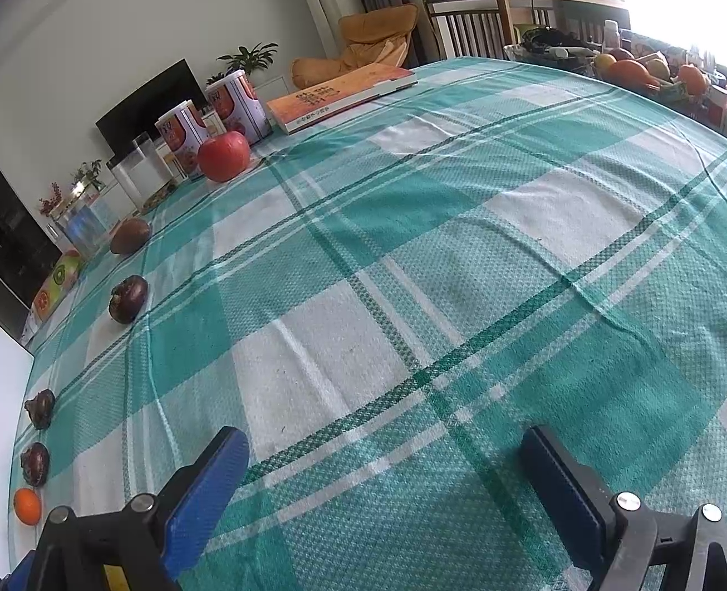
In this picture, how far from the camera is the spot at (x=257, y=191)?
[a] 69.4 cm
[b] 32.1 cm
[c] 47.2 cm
b
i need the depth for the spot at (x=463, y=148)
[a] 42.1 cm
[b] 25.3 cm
b
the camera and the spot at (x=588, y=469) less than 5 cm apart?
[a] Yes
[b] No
b
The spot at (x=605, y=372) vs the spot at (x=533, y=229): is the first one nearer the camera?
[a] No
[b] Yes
b
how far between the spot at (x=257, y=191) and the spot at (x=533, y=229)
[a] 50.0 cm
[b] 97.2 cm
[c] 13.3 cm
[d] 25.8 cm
d
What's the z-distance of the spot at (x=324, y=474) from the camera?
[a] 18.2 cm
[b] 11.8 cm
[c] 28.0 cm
b
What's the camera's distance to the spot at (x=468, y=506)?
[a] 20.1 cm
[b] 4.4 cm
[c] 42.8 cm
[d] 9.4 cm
d
